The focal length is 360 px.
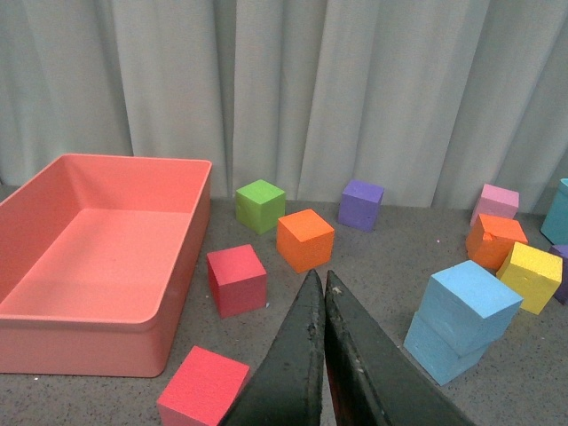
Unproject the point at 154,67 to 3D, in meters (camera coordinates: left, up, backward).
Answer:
(0.205, 0.240, -0.562)

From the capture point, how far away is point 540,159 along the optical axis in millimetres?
652

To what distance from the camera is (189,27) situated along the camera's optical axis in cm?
52.9

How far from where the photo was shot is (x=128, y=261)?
52.2 centimetres

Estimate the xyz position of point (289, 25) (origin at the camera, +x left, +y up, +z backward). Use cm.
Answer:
(-1.0, 29.9, -54.5)

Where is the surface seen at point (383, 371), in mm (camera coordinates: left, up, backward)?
(-18, -28, -64)

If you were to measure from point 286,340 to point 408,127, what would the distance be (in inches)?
24.00

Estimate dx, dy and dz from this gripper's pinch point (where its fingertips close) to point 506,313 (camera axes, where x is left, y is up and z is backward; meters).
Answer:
(-0.202, -0.073, -0.233)

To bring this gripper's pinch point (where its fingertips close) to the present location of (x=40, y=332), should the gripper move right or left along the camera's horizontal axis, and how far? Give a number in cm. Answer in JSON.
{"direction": "left", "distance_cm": 22.8}

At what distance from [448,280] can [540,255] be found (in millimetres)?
228

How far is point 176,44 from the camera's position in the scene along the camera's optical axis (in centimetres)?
54.2

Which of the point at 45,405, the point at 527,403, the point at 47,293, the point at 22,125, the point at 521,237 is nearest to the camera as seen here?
the point at 45,405

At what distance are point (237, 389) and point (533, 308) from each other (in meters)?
0.421

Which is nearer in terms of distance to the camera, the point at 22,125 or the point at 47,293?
the point at 47,293

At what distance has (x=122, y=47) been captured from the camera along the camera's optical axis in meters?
0.543

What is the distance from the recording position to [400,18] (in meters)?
0.526

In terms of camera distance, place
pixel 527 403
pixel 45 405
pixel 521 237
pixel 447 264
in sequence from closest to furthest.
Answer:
pixel 45 405, pixel 527 403, pixel 521 237, pixel 447 264

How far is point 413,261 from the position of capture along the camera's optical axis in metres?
0.565

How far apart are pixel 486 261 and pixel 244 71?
482 mm

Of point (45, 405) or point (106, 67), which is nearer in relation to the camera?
point (45, 405)

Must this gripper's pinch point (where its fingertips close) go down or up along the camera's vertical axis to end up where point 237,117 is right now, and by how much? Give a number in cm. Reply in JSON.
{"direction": "up", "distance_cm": 18.7}

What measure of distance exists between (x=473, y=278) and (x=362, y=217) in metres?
0.268

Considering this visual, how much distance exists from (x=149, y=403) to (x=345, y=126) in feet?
1.597

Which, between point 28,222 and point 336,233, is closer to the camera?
point 28,222

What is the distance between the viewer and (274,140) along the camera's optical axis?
62.9 cm

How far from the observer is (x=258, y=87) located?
0.570 m

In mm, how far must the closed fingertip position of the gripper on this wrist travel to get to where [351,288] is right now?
420
